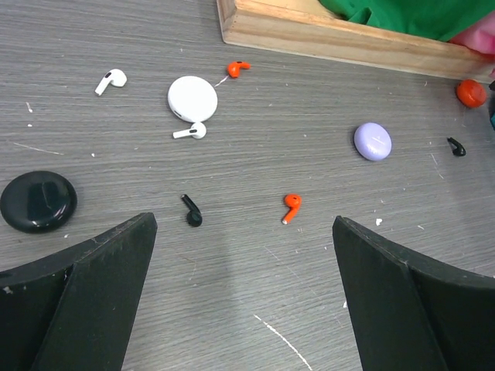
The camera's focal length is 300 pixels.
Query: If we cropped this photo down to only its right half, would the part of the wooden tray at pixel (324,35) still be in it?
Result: Yes.
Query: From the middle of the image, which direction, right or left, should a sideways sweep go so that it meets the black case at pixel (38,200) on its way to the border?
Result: Left.
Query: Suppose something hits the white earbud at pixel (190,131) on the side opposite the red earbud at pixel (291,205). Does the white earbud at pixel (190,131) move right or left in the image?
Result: Right.
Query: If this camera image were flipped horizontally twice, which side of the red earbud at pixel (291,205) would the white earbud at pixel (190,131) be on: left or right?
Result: Left.
